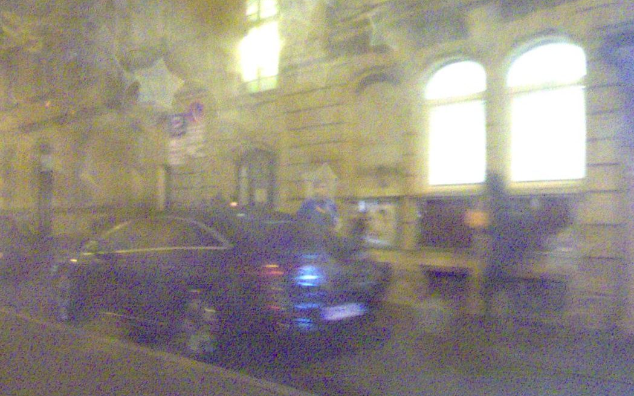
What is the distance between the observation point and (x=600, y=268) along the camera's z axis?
695 cm

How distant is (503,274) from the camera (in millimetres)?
7171

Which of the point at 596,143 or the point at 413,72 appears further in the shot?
the point at 413,72

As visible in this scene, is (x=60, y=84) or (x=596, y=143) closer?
(x=596, y=143)

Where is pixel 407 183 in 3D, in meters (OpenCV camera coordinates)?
(1.41, -0.21, 9.19)

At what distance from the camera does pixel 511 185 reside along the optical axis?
7.14 m

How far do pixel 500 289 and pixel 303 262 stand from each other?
9.21ft

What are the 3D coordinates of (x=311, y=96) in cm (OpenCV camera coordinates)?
(-8, -174, 1069)

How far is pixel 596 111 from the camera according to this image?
713 cm

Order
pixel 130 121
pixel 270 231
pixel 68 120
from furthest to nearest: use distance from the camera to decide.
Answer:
pixel 68 120, pixel 130 121, pixel 270 231

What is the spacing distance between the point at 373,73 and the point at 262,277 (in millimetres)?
5184

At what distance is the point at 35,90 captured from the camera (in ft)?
65.4

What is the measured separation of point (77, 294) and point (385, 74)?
5.60 m

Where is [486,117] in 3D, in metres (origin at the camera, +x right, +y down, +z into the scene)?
(2.37, -1.09, 8.27)

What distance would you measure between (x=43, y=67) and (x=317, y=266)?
17.4 metres

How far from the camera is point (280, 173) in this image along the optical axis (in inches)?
455

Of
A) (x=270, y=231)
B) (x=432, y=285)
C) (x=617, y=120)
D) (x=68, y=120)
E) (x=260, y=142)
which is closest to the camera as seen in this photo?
(x=270, y=231)

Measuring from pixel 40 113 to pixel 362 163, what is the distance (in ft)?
44.4

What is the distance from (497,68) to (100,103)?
11.8 metres

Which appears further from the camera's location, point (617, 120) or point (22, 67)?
point (22, 67)

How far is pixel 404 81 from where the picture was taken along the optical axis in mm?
9284

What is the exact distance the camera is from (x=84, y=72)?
18.1m

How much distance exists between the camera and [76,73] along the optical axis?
1792cm
